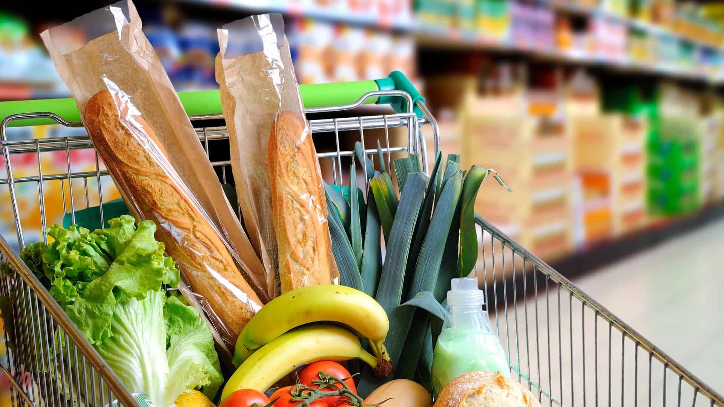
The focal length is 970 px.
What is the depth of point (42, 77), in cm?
177.6
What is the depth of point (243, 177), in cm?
124.0
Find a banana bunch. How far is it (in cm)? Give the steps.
Pixel: (308, 340)
Opposite edges: (235, 357), (385, 314)
Apparent size = √((385 - 235)² + (357 - 314)²) = 156 px
Real size ≈ 18.2 cm
Depth = focal length · real size / apparent size = 970 · 18.2 / 156 = 113.2 cm
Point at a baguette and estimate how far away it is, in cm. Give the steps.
Pixel: (170, 212)
Opposite edges: (94, 95), (244, 325)
Apparent size = √((244 - 94)² + (325 - 95)²) = 275 px
Real size ≈ 32.9 cm
Depth = focal length · real size / apparent size = 970 · 32.9 / 275 = 116.0 cm
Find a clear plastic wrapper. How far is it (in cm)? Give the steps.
Pixel: (273, 155)
Opposite edges: (244, 18), (301, 285)
Apparent size = √((301 - 244)² + (285 - 18)²) = 273 px
Real size ≈ 34.9 cm
Depth = focal length · real size / apparent size = 970 · 34.9 / 273 = 124.0 cm
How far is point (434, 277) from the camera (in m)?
1.240
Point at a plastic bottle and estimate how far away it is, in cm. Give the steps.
Pixel: (465, 337)
Opposite edges: (436, 395), (471, 278)
Apparent size = √((471 - 436)² + (395 - 278)²) = 122 px
Real size ≈ 14.1 cm
Depth = focal length · real size / apparent size = 970 · 14.1 / 122 = 112.1 cm
